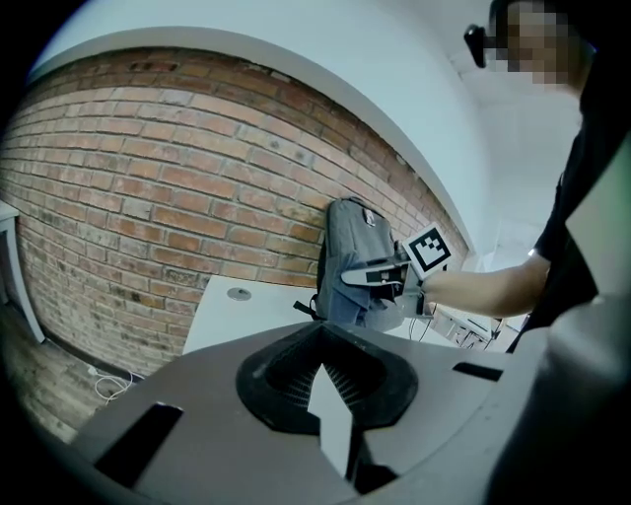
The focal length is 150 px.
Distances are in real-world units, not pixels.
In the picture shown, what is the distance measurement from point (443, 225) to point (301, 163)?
3.820ft

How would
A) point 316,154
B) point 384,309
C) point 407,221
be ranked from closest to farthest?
point 384,309
point 316,154
point 407,221

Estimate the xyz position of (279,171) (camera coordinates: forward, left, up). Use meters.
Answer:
(0.411, 0.115, 0.240)

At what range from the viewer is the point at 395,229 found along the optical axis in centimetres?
70.1

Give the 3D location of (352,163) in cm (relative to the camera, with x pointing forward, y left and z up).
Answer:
(50.2, -13.1, 32.6)

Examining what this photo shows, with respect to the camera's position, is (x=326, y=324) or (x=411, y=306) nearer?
(x=326, y=324)

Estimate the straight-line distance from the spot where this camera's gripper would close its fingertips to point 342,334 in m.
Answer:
0.027

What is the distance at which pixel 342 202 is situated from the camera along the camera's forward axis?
0.440 m

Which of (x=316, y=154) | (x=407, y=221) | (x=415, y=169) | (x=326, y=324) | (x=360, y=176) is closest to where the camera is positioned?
(x=326, y=324)

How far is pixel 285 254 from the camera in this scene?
493 millimetres

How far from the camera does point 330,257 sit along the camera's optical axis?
0.367 metres

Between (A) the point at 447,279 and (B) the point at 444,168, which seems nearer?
(A) the point at 447,279

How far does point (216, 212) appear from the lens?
36.8cm

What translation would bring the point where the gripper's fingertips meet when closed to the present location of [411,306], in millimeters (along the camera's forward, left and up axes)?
(110, -153, -43)

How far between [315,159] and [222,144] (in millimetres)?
286

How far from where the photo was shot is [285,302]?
41.9cm

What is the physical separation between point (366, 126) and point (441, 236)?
55.8 centimetres

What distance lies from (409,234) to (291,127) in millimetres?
778

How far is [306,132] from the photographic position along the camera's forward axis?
40.4cm

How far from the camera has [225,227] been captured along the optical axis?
0.390 m

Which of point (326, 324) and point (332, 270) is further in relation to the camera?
point (332, 270)

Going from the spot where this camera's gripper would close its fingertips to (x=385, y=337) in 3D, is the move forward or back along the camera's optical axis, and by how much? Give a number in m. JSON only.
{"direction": "back", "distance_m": 0.033}

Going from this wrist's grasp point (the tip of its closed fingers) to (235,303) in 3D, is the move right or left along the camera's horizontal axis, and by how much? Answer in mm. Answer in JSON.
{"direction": "left", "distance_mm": 213}

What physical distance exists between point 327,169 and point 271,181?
19.8 centimetres

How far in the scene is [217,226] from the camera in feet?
1.244

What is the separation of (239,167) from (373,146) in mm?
513

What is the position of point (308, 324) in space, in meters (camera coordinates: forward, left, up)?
(0.100, 0.007, -0.054)
